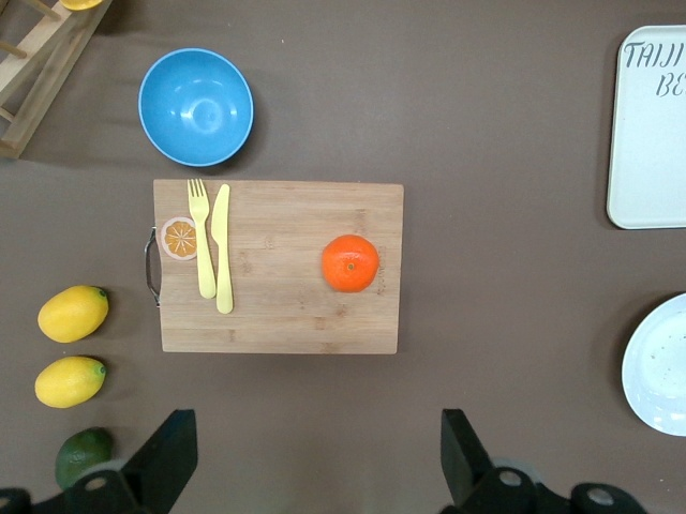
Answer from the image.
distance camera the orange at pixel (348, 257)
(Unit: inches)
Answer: About 19.9in.
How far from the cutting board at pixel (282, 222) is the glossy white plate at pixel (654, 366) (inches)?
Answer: Somewhere around 23.1in.
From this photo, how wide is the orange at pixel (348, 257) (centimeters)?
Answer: My estimate is 7.0cm.
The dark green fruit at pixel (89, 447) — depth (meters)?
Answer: It's roughly 0.555m from the lens.
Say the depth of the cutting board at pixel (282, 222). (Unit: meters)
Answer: The depth is 0.550m.
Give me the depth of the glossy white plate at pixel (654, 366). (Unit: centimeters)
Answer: Around 61.5cm.
